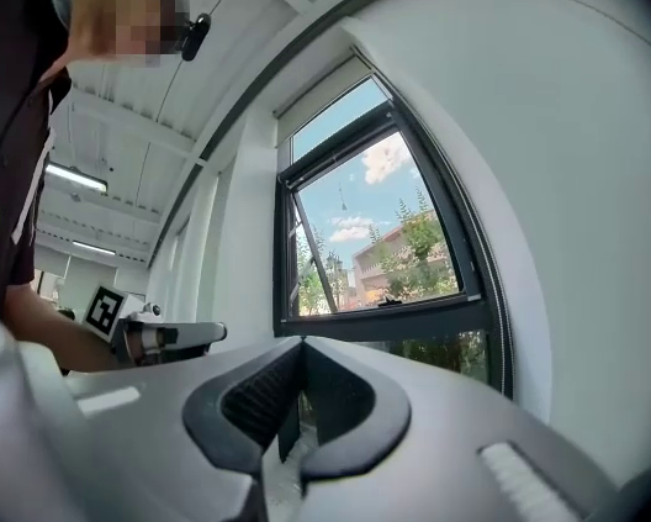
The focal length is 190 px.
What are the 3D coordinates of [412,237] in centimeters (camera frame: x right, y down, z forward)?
(35.4, -9.2, 72.9)

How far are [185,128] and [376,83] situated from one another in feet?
5.944

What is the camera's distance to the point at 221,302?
60.0cm

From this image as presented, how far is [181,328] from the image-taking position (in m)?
0.182

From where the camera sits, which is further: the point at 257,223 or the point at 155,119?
the point at 155,119

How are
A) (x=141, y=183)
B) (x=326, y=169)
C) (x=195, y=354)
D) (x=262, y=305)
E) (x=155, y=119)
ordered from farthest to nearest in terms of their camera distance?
(x=141, y=183) → (x=155, y=119) → (x=326, y=169) → (x=262, y=305) → (x=195, y=354)

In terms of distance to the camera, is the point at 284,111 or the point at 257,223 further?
the point at 284,111

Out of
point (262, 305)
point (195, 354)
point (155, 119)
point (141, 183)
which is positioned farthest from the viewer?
point (141, 183)

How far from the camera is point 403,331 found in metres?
0.503

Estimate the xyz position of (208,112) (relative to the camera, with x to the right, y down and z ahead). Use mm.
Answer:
(-1034, -1346, 1206)

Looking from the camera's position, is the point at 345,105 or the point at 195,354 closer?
the point at 195,354

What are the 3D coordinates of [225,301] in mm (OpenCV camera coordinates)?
(-350, 148, 596)

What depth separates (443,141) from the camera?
44.8 centimetres

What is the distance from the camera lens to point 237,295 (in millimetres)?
641

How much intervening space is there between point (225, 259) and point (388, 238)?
674mm

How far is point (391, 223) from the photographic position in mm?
777

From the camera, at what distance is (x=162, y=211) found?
2364mm

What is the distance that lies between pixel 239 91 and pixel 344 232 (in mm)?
1320

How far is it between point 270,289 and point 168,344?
23.85 inches

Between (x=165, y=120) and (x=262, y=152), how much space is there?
136.1 centimetres

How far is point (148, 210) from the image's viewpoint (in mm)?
2258

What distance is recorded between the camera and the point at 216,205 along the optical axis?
138.1 cm

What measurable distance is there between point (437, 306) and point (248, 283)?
64.3 cm
